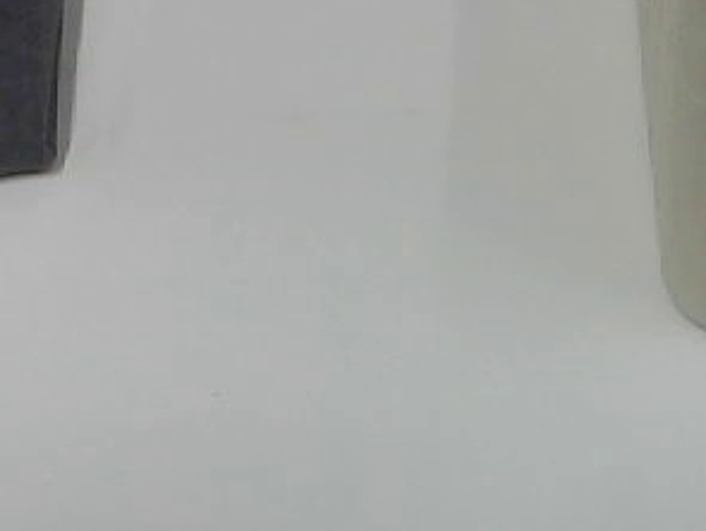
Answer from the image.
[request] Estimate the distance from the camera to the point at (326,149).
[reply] Around 54.1 centimetres.
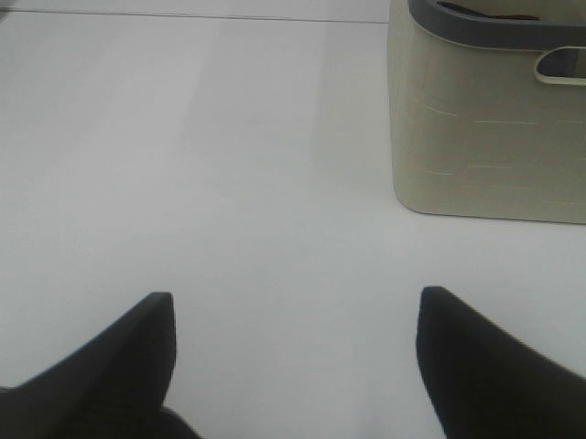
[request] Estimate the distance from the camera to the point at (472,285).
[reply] Around 38.5 centimetres.
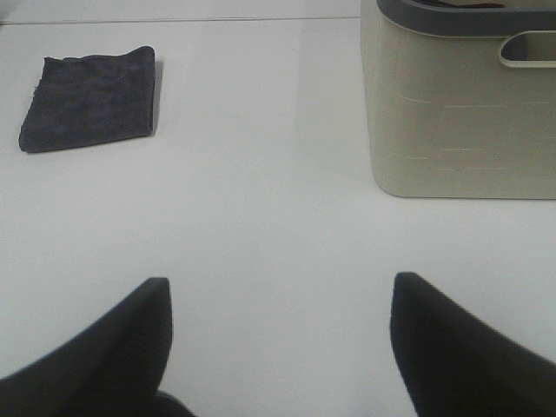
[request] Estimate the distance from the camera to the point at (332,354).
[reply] Around 34.6 centimetres.
